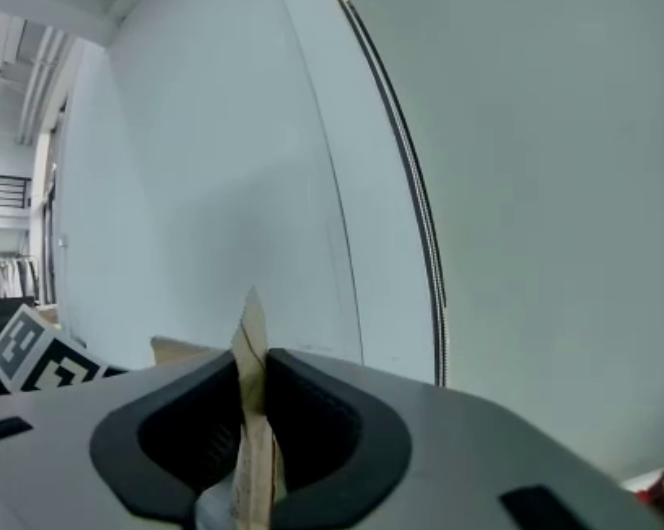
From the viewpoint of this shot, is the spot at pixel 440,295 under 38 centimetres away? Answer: no
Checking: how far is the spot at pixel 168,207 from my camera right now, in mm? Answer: 549 millimetres
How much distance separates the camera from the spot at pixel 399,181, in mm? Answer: 328 millimetres
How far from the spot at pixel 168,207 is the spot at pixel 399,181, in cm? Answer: 57.7 centimetres
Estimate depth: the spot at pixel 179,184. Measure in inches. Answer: 20.8 inches
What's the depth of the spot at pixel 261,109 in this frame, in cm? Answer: 42.1 centimetres
